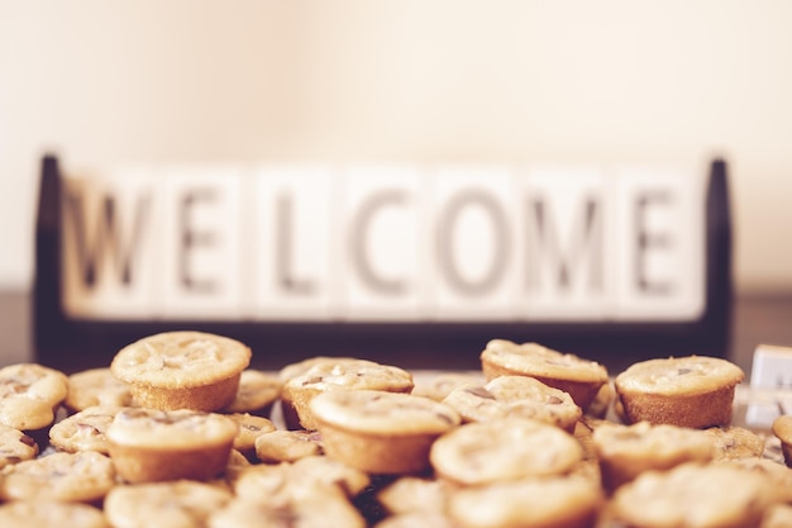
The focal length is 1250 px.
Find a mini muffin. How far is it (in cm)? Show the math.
Location: (504, 451)
Edge pixels: (430, 456), (581, 447)
Size in the image = √((581 - 430)² + (456 - 447)²) = 151 px
Real size ≈ 4.7 cm
Depth = focal length · real size / size in the image = 1250 · 4.7 / 151 = 38.9 cm
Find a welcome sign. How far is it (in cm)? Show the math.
Location: (383, 243)
Edge pixels: (60, 243), (707, 243)
Size in the image = 707 - 60 = 647 px
Real size ≈ 38.3 cm
Depth = focal length · real size / size in the image = 1250 · 38.3 / 647 = 74.0 cm
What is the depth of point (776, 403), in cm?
51.3
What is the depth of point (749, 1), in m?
0.851
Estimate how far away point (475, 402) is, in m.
0.436
